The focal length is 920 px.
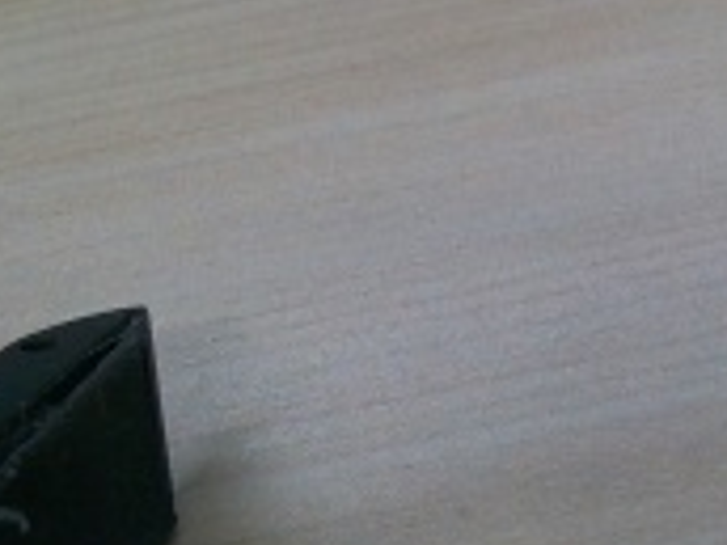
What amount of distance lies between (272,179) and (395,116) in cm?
1.8

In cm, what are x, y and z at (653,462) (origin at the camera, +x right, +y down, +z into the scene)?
(3.1, 2.1, 9.5)

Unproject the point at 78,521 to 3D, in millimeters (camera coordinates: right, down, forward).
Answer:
(-22, 20, 78)

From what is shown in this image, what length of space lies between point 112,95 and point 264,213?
0.098 ft

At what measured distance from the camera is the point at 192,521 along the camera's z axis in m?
0.10

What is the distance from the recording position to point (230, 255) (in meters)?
0.12

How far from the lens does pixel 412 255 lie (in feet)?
0.37

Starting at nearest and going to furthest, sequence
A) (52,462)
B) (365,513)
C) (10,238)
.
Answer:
(52,462) → (365,513) → (10,238)

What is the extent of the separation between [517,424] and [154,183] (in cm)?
5.6

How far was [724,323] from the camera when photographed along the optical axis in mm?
100

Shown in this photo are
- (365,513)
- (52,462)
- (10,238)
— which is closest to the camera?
(52,462)

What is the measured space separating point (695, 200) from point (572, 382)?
0.093 feet

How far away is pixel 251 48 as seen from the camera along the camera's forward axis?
0.13 meters

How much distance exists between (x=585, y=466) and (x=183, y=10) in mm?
86

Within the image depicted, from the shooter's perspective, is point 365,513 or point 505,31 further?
point 505,31

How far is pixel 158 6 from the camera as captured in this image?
138 millimetres

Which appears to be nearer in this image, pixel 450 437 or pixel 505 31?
pixel 450 437

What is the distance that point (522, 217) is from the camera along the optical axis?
11.1cm

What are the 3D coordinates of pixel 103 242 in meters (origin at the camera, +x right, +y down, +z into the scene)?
(-0.031, -0.004, 0.121)

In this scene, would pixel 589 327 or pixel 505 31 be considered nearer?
pixel 589 327

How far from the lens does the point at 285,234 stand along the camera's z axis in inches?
4.59

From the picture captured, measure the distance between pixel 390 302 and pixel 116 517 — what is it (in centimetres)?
4.0

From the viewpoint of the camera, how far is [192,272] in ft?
0.38
